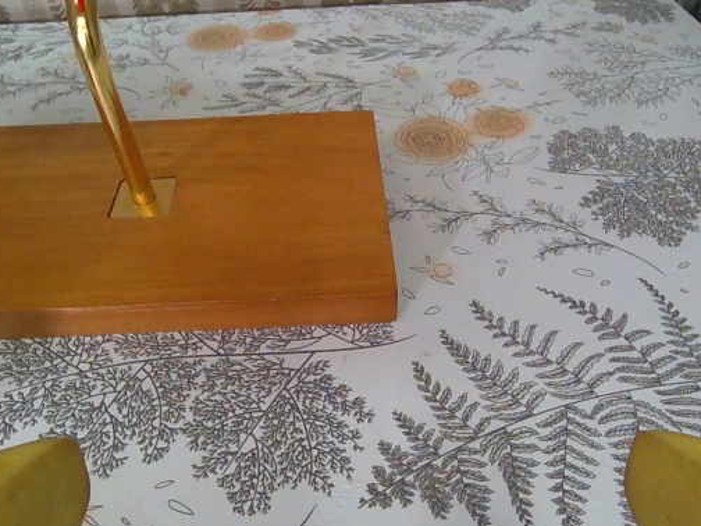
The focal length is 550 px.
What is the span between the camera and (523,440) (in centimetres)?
18.0

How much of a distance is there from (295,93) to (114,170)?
0.121 metres

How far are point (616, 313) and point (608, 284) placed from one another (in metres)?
0.015

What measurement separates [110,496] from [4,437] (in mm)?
46

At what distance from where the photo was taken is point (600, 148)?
28.5 cm

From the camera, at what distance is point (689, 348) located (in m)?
0.203

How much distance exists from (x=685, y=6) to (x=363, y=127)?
338mm

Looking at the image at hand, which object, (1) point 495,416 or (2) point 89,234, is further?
(2) point 89,234

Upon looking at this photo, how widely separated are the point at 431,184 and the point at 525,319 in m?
0.086

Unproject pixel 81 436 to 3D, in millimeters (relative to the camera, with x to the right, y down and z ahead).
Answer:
(-91, 58, 183)

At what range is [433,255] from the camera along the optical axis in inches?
9.28

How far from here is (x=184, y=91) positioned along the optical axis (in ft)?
1.074

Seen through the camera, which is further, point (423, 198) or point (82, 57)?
point (423, 198)

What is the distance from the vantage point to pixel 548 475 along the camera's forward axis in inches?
6.78

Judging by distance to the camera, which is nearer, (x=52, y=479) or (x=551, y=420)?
(x=52, y=479)

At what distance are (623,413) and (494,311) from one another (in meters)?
0.058

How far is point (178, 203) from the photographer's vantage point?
0.764 ft

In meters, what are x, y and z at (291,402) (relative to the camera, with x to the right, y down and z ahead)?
(-0.021, 0.049, 0.190)

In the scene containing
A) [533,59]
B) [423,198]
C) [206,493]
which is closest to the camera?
[206,493]

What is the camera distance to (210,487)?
0.171 m

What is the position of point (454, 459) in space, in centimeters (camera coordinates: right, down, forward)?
(3.4, 6.4, 17.6)

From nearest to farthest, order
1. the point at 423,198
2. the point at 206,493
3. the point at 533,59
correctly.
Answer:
the point at 206,493
the point at 423,198
the point at 533,59

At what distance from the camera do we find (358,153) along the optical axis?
0.253 metres
